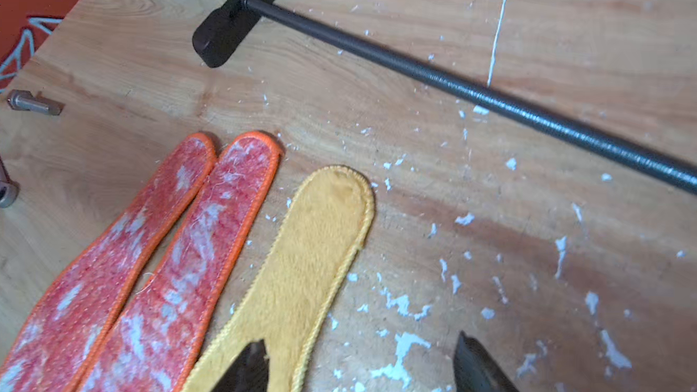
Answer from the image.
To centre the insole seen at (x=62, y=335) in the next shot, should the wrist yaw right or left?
left
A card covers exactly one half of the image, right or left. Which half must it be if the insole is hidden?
left
